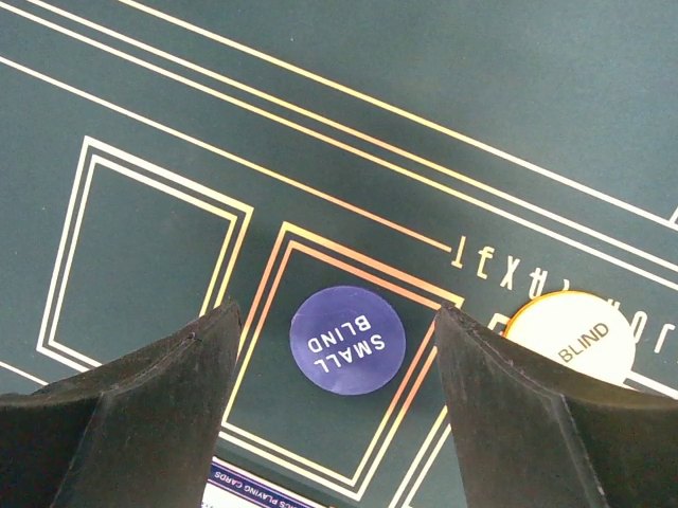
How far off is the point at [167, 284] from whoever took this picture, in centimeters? It's 18.2 centimeters away.
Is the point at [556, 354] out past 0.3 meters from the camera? Nope.
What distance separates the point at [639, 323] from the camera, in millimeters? Looks like 157 millimeters.
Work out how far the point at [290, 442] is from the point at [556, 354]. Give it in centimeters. About 12.1 centimeters, straight-line.
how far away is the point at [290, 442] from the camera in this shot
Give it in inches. I'd estimate 7.5 inches.
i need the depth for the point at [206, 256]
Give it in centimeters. 17.7 centimeters, roughly.
